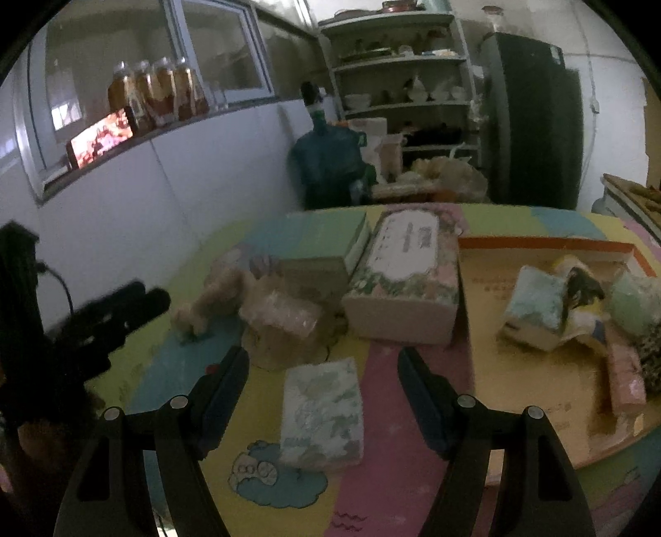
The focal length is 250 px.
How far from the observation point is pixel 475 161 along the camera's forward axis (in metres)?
1.488

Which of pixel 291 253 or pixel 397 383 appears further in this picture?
pixel 291 253

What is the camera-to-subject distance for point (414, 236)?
0.679 feet

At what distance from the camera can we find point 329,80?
4.599 ft

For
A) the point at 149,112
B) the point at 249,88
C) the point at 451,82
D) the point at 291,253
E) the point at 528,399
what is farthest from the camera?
the point at 451,82

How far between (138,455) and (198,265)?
1.354 ft

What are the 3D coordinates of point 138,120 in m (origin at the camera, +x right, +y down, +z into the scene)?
(-0.342, -0.297, 0.300)

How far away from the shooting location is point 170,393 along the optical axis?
0.689 ft

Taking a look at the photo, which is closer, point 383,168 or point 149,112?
point 149,112

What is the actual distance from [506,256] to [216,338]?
0.328 m

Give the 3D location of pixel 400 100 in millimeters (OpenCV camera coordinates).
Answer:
(543, -1306, 1426)

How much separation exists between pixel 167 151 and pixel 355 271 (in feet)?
1.523

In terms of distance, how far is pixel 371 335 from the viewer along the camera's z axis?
0.203 meters

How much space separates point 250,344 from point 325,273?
0.345 feet

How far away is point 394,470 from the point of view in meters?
0.123

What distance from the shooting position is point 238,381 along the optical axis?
9.5 centimetres

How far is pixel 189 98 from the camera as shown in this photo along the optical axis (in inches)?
15.95

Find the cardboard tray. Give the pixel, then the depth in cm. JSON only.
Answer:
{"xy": [536, 243], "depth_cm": 20.0}
